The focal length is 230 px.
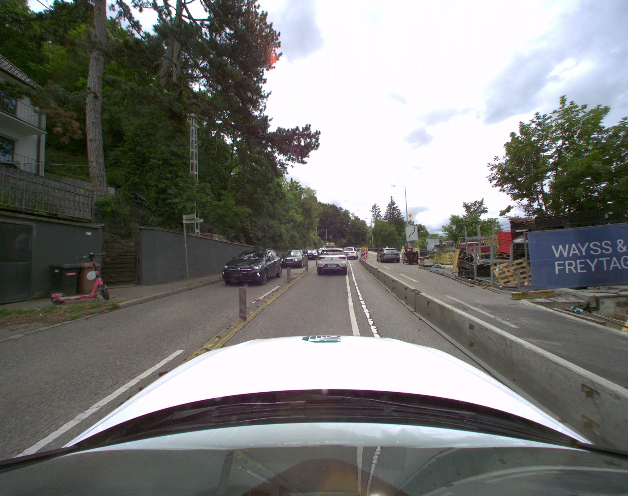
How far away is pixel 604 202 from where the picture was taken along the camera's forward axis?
10.4 meters

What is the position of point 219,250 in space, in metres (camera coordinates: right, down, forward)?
(-5.86, 0.22, 13.98)

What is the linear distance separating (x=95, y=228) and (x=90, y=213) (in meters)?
0.53

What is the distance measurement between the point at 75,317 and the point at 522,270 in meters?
13.4

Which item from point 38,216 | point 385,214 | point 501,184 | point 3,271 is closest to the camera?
point 3,271

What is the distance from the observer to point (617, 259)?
7011 millimetres

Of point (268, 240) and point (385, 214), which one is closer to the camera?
point (268, 240)

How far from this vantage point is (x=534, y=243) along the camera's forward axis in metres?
7.26

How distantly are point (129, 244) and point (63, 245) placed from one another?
4.85 meters

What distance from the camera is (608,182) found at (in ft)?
35.4

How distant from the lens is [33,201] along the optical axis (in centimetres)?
646

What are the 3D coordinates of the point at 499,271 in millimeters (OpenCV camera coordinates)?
(6979, 948, 9039)

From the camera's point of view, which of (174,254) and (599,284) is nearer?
(599,284)

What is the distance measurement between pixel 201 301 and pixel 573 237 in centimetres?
1129

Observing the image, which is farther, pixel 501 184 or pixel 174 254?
pixel 501 184

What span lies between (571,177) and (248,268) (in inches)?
573

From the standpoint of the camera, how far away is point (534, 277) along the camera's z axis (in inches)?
287

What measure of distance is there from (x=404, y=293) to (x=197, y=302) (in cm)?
584

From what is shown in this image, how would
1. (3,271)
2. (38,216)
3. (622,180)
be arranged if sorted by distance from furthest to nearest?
(622,180)
(38,216)
(3,271)

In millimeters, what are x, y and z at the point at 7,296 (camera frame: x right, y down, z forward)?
(-7650, 1201, 5782)

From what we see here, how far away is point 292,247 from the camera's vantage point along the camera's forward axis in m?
35.3

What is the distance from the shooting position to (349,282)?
10.6 metres

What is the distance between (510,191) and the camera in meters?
13.7
